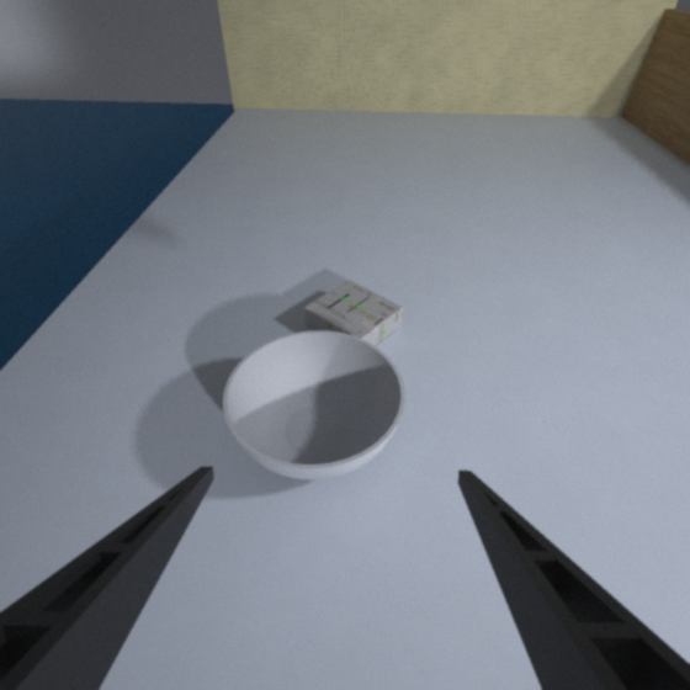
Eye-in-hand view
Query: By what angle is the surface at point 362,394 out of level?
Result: approx. 48°
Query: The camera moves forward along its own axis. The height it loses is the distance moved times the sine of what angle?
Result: approx. 43°
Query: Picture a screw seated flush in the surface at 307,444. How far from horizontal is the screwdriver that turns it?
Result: approx. 90°
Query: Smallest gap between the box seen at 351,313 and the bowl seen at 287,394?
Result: approx. 3.4 centimetres
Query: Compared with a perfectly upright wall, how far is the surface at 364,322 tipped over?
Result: approx. 90°
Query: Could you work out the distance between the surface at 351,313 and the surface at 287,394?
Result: approx. 11.6 centimetres
